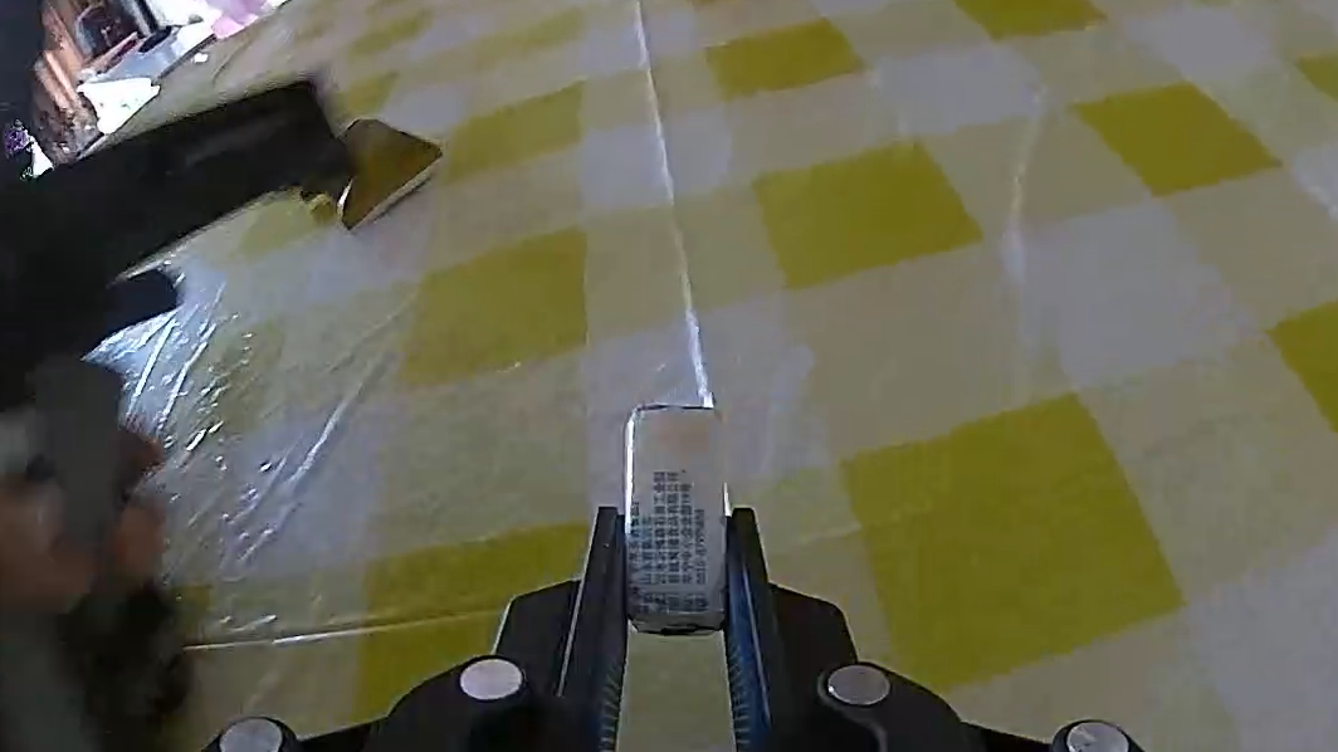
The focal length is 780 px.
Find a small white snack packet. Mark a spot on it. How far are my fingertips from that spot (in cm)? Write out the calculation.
Where the fingertips would meet: pixel (680, 554), depth: about 12.9 cm
Small white snack packet: pixel (674, 511), depth: about 11.1 cm
Ahead = object depth - fingertip depth = 11.1 - 12.9 = -1.8 cm
Right of the fingertips: about -0.1 cm
Down from the fingertips: about -1.2 cm
Straight-line distance = sqrt(ahead^2 + right^2 + down^2) = sqrt((-1.8)^2 + (-0.1)^2 + (-1.2)^2) = 2.2 cm
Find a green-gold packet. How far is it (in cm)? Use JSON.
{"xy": [386, 165], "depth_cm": 29.0}
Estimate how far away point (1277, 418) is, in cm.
13.3
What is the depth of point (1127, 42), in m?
0.250
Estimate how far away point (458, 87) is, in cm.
36.7
